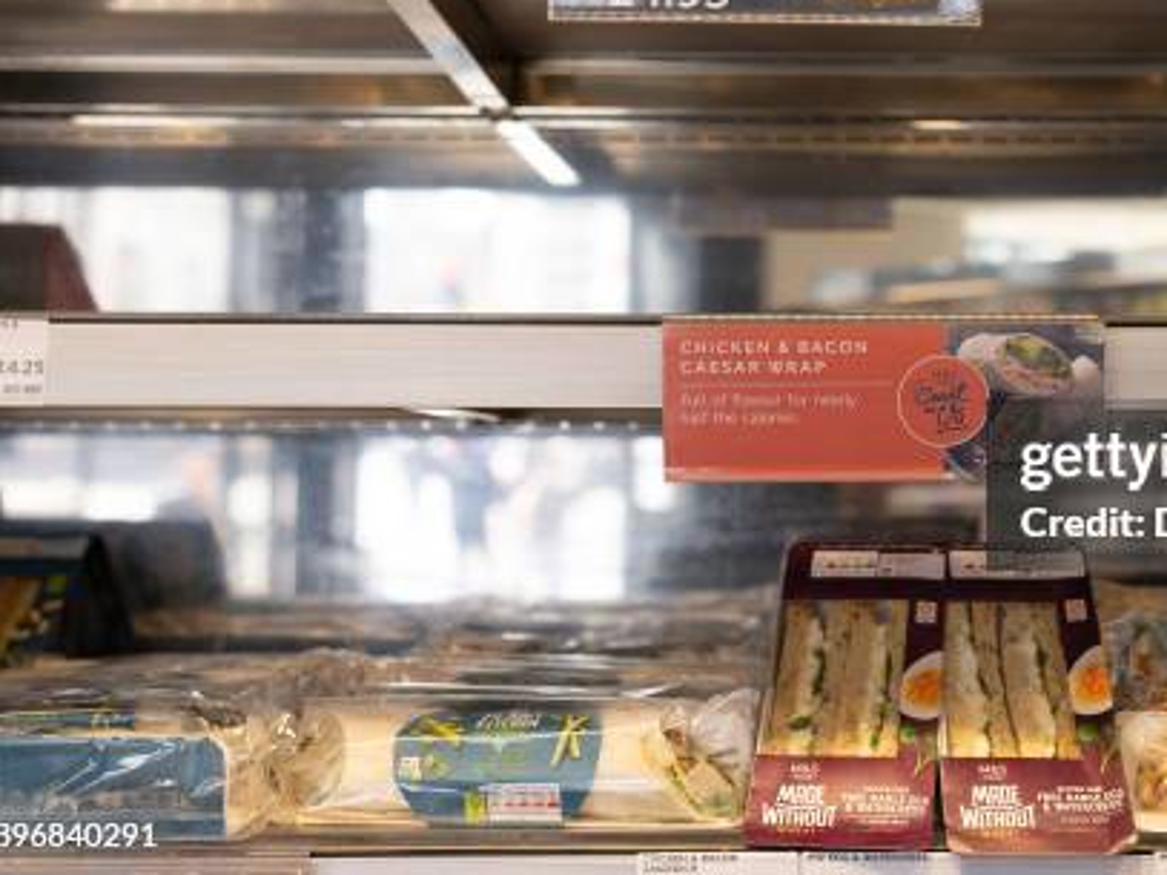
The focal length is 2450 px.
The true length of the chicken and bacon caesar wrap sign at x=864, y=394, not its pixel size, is 17 cm.
